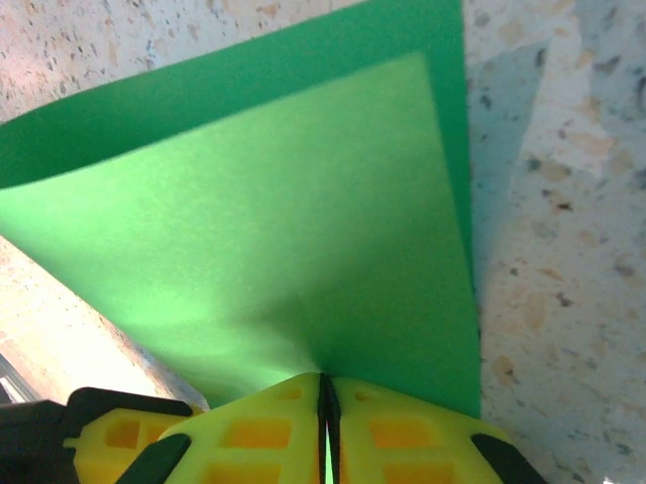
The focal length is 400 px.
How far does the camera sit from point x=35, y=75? 0.123 m.
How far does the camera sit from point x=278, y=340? 0.090 m.
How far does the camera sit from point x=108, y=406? 0.128 m.
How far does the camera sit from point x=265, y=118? 0.061 m.
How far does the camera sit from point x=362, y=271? 0.068 m.
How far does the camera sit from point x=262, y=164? 0.066 m.
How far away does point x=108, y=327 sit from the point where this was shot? 0.179 m.
